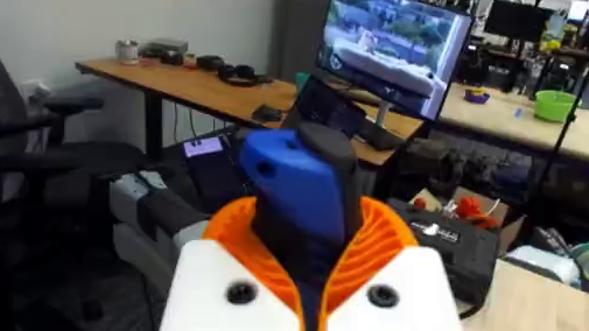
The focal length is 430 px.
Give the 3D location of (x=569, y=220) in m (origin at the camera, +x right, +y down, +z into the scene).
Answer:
(1.324, 0.267, 2.034)

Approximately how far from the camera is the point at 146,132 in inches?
104.99

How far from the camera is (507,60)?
476.4cm

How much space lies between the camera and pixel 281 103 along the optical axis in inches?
77.27

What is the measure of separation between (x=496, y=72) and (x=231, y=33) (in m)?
3.291

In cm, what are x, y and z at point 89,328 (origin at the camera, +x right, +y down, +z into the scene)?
(-81.1, 64.4, 167.8)

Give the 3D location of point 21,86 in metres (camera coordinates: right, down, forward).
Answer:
(-1.315, -0.380, 2.071)

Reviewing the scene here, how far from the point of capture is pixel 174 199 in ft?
1.764

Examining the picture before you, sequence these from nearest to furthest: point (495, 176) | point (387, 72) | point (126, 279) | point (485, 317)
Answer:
point (485, 317) → point (387, 72) → point (126, 279) → point (495, 176)

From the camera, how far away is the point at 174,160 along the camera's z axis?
2994 mm

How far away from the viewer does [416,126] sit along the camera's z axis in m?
1.865

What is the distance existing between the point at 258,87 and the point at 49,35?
3.460 ft

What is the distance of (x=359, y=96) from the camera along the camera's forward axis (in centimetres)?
219.3

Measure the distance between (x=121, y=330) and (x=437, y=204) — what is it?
131.6 centimetres

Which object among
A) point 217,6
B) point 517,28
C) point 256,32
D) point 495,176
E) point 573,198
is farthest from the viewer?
point 517,28

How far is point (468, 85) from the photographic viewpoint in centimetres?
285.2

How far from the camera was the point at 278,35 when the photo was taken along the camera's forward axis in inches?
146.12

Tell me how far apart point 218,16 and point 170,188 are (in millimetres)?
1299

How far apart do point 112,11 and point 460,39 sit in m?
1.882

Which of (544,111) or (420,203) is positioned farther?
(544,111)

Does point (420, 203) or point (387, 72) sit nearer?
point (420, 203)

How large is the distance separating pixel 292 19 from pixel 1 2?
200.0 cm

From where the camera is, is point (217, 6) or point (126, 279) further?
point (217, 6)
